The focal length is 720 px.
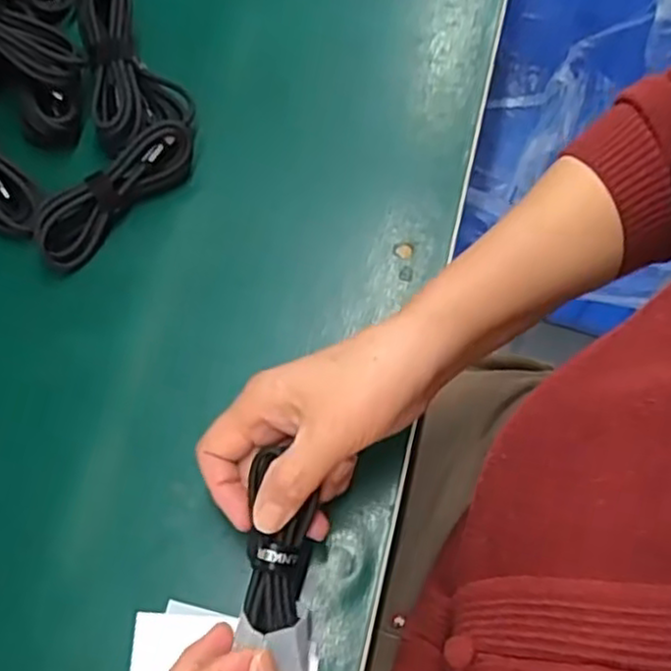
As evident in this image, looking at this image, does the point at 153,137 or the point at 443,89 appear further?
the point at 443,89

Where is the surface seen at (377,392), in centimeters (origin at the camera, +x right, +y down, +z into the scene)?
(1.9, 2.9, 32.7)

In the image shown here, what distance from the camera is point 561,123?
1.475 m

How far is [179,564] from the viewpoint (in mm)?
376

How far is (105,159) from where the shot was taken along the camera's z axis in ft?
1.597

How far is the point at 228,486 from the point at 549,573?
0.545 feet

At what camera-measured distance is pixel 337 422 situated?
1.048 feet

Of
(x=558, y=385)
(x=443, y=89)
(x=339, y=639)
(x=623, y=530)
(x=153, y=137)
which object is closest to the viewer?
(x=623, y=530)

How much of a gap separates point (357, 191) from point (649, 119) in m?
0.171

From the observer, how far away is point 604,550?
8.85 inches

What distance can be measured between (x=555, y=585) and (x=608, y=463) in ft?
0.145

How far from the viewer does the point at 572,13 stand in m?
1.450

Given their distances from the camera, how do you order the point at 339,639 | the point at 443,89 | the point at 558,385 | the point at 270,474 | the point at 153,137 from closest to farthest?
the point at 558,385 → the point at 270,474 → the point at 339,639 → the point at 153,137 → the point at 443,89

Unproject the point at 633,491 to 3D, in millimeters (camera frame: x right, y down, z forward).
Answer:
(94, 52, 225)

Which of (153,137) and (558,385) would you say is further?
(153,137)

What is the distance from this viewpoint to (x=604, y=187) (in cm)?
38.5

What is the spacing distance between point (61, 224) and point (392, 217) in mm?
202

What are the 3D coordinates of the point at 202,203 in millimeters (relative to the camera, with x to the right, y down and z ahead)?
(-86, -78, 484)

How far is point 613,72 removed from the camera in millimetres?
1501

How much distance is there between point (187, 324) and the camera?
43.9cm

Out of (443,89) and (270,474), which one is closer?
(270,474)

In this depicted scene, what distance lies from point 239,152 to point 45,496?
0.831 feet

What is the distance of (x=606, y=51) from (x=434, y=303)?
1.308 metres
